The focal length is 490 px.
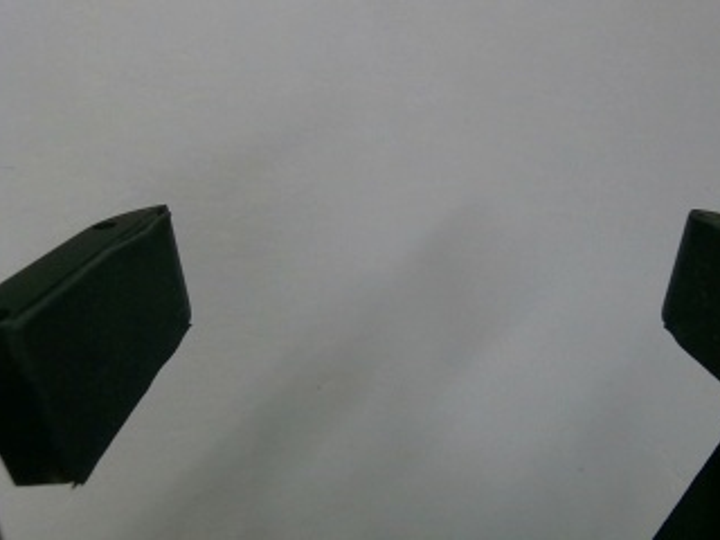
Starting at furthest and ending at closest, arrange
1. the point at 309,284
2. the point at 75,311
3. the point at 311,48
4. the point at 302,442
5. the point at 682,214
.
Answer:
the point at 311,48, the point at 682,214, the point at 309,284, the point at 302,442, the point at 75,311

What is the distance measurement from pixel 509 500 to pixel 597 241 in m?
0.100

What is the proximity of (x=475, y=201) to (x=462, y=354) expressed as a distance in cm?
6.1

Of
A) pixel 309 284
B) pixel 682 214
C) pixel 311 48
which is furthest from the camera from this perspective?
pixel 311 48

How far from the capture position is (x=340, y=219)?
179 millimetres

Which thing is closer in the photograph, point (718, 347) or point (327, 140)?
point (718, 347)

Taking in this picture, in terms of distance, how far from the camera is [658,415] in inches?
6.09

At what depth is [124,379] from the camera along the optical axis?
0.251 feet

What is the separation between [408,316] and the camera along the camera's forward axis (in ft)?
0.543

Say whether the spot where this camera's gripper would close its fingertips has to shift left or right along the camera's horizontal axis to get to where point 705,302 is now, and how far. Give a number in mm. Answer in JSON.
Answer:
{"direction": "right", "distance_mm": 43}

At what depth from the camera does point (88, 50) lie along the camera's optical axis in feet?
0.674

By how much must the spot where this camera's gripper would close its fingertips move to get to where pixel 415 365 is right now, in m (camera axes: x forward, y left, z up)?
(0.052, -0.005, -0.036)

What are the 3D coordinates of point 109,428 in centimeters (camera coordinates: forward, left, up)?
(7.3, 3.6, -2.3)

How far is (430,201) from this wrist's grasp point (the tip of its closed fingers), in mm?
82

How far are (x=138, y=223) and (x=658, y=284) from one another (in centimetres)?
17.5

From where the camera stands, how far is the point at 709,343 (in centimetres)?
7.5

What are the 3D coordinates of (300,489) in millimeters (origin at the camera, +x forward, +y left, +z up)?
(142, 17, -63)

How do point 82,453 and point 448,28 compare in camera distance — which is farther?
point 448,28

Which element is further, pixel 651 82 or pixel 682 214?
pixel 651 82

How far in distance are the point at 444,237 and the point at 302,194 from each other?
0.055m

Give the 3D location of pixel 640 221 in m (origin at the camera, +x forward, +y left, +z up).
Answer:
(0.186, -0.112, 0.019)

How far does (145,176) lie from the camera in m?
0.183

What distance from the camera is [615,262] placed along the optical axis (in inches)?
7.00

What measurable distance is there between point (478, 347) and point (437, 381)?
18mm

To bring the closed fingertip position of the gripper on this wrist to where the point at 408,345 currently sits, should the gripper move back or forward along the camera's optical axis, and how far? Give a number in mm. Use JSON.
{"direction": "forward", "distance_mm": 54}

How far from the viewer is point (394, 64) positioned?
0.695ft

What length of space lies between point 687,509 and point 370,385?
4.17 inches
